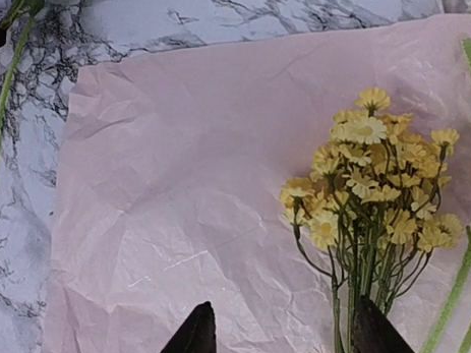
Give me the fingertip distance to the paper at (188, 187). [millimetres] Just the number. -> 164
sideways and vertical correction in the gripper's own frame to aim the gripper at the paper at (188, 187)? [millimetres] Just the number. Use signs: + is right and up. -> (-65, -47)
